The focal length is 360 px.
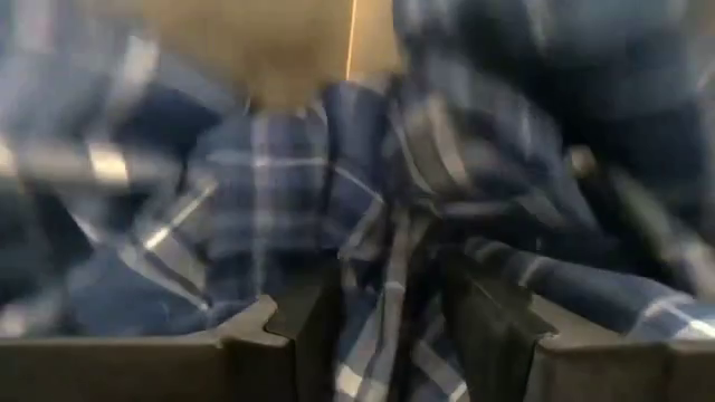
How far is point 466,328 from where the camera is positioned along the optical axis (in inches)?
3.31

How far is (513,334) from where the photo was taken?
64mm

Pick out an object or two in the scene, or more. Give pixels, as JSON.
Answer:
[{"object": "plaid shirt", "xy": [292, 201]}]

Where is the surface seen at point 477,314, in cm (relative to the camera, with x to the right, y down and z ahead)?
(2.5, 2.4, 7.8)

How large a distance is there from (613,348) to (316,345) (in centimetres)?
5.0

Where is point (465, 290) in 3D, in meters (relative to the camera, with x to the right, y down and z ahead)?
(0.024, 0.020, 0.084)

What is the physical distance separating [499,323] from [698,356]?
0.035 meters

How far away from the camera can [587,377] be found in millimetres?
47

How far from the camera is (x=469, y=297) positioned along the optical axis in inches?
3.20

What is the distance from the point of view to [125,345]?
0.034 meters

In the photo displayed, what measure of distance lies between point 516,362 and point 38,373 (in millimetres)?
66

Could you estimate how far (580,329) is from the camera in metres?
0.061

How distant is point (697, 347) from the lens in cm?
3.5

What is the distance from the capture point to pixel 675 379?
0.037 metres
